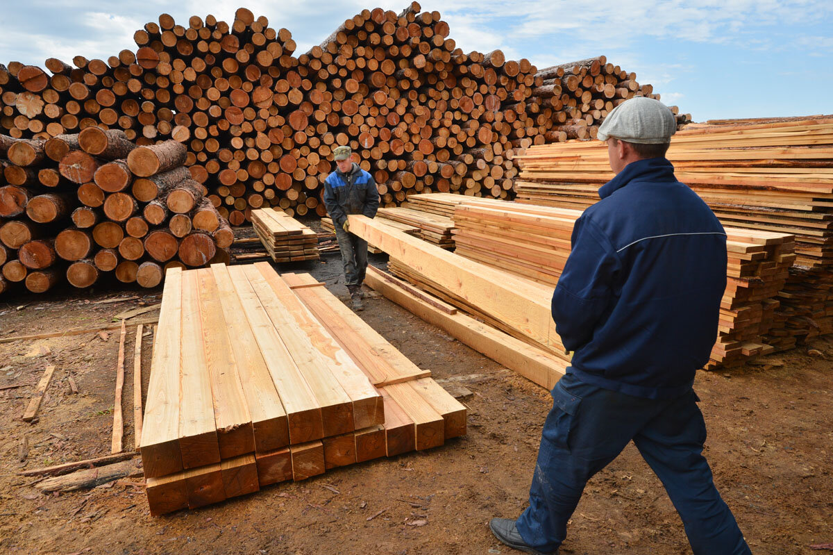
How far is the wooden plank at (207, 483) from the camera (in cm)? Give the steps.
Edge pixels: (201, 467), (207, 504)
Actual span ~ 20.4 cm
Span in pixels = sqrt((207 - 201)**2 + (504 - 467)**2) = 37 px
Focal length ~ 500 px
Depth = focal length * actual span / span in pixels = 500 * 20.4 / 37 = 275.7 cm
